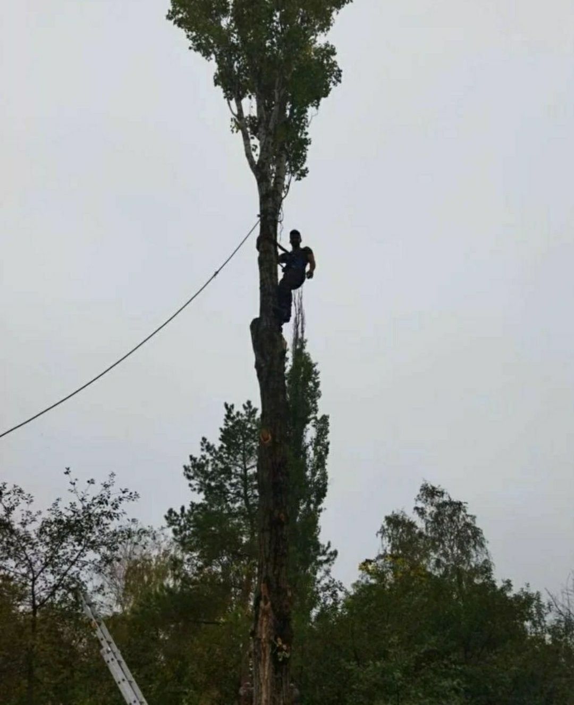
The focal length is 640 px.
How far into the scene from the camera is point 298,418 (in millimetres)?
18266

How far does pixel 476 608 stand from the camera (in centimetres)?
1465

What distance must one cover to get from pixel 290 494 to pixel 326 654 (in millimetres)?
5670

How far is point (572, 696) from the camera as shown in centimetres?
1292

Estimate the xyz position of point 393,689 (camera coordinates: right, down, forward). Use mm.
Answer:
(1590, 5058, 9539)

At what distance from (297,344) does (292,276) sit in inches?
524

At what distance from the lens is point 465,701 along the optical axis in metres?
10.6

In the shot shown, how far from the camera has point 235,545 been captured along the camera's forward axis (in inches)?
604

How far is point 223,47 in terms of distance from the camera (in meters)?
7.76

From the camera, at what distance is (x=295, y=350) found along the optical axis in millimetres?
19969

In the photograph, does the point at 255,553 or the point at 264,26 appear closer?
the point at 264,26

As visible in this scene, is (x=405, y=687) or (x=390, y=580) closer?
(x=405, y=687)

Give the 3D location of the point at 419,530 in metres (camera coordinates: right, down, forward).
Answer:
(5.71, 7.69, 27.50)

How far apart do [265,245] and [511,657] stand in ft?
36.9

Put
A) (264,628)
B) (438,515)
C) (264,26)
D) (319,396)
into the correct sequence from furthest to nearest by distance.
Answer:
(438,515) → (319,396) → (264,26) → (264,628)

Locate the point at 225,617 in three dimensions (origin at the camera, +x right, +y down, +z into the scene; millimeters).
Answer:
(-1406, 6005, 14445)

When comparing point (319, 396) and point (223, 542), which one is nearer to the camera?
point (223, 542)

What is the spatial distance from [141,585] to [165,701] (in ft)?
30.6

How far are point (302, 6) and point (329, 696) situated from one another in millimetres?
10854

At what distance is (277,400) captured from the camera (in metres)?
5.41

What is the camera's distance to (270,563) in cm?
473

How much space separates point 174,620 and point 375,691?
21.4ft

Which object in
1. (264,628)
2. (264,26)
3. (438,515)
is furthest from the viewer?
(438,515)
